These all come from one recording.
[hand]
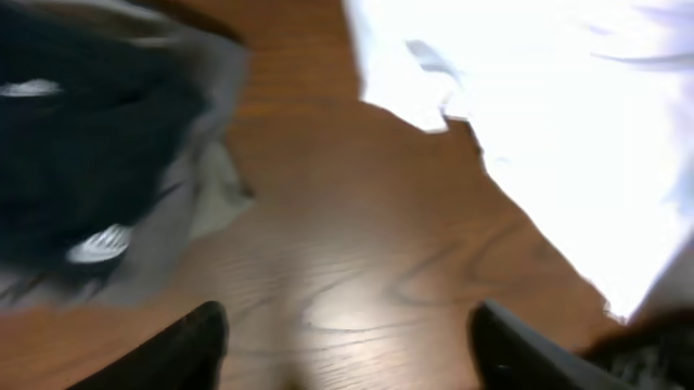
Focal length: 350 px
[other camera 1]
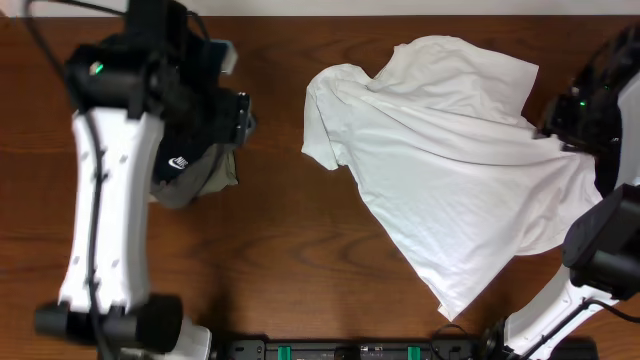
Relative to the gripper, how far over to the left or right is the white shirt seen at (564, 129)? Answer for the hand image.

Close to 256 mm to the right.

